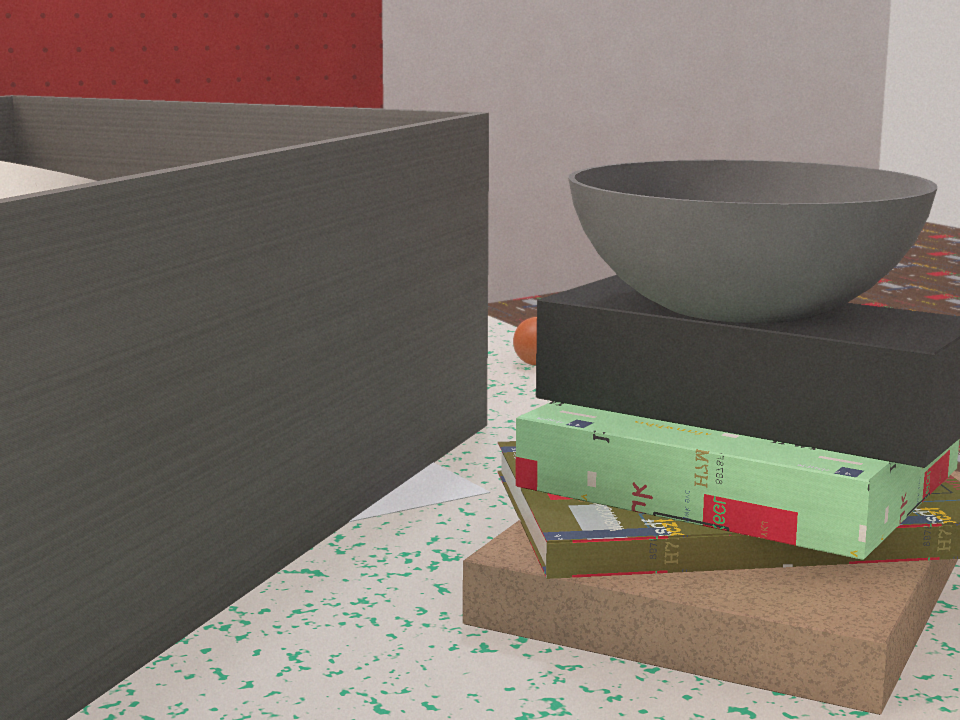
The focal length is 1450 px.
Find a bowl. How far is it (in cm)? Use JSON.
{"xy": [750, 240], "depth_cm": 64.4}
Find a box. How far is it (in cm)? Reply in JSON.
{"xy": [759, 371], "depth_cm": 69.0}
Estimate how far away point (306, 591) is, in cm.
74.2
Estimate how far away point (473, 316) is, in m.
0.986
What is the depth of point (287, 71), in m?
1.515
